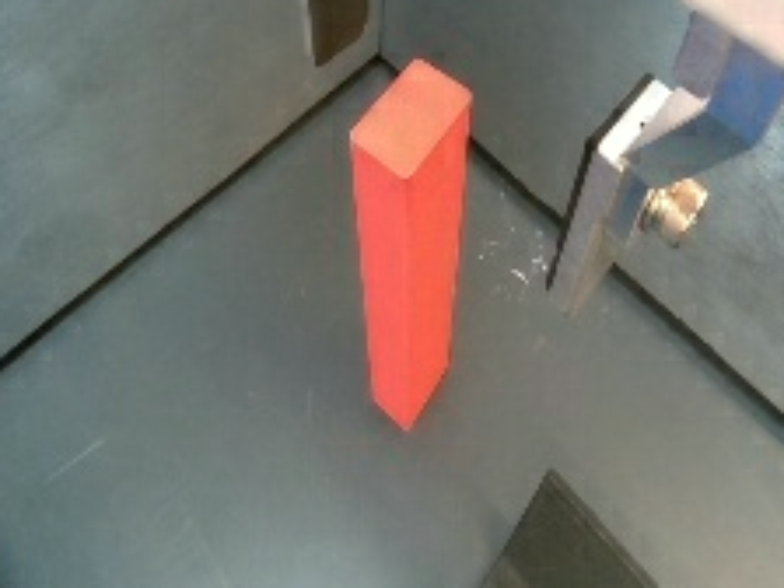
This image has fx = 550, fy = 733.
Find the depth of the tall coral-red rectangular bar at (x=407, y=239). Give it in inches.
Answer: 7.7 in
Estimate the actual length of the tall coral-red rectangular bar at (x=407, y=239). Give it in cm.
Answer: 15.0 cm
